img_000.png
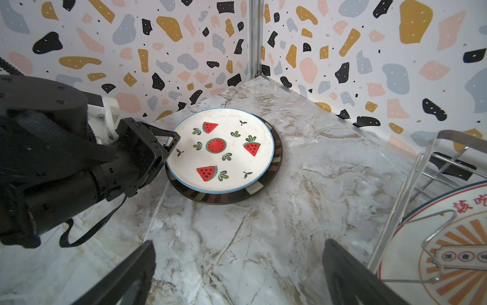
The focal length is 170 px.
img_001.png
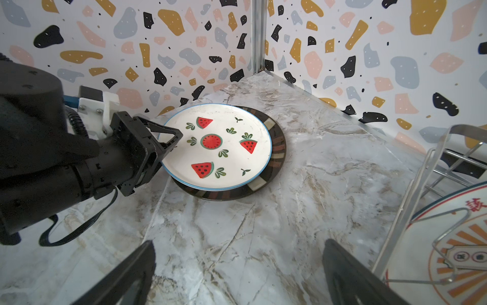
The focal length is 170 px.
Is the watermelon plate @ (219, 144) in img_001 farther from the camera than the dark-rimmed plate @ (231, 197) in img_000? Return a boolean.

True

